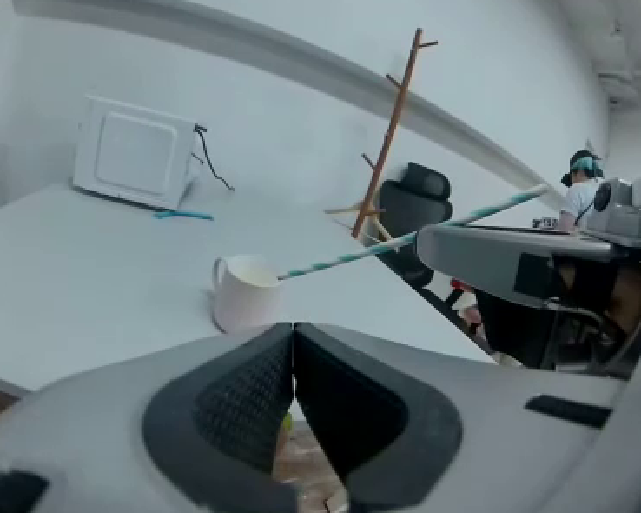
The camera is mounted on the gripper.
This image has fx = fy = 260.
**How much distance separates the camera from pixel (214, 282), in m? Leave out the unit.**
0.386

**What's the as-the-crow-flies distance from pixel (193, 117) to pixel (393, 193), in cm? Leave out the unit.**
111.7

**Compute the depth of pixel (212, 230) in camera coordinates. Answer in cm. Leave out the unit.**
63.0

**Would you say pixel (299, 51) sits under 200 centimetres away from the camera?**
yes

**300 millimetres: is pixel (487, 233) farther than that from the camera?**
no

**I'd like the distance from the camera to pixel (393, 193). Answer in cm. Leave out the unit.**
143.8

